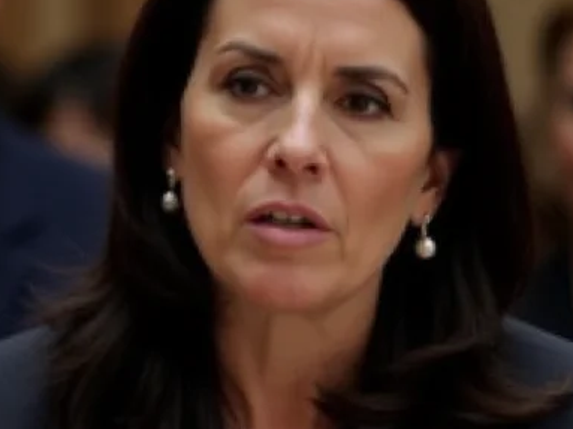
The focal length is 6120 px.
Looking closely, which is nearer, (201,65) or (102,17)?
(201,65)

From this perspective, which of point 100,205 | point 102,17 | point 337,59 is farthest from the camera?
point 102,17

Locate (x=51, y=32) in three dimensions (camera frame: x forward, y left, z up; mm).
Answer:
(15607, 598, 465)

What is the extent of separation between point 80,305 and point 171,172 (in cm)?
16

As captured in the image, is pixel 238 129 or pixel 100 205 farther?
pixel 100 205

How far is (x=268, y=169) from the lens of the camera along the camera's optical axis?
5606mm

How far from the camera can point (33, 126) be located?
12.7 metres

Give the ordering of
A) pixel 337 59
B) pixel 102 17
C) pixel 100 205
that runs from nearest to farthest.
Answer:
pixel 337 59 → pixel 100 205 → pixel 102 17

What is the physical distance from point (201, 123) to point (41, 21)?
993 centimetres

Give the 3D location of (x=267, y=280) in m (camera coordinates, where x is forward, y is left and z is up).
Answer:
(5.67, 0.02, -0.06)

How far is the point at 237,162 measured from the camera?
565cm

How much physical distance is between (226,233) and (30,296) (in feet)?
8.54

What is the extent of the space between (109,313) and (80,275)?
352mm

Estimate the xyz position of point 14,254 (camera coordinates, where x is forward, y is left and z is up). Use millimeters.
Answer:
(8469, 376, -56)

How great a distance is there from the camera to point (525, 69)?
14.7m

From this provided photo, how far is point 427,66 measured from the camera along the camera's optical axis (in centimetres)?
579

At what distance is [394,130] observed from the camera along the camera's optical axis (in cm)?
572

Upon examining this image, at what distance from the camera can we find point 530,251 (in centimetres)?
610

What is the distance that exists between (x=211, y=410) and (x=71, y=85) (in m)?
6.70

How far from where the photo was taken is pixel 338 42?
221 inches

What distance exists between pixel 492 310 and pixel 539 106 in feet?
16.1

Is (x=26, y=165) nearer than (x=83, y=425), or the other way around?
(x=83, y=425)

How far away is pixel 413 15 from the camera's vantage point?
573 cm
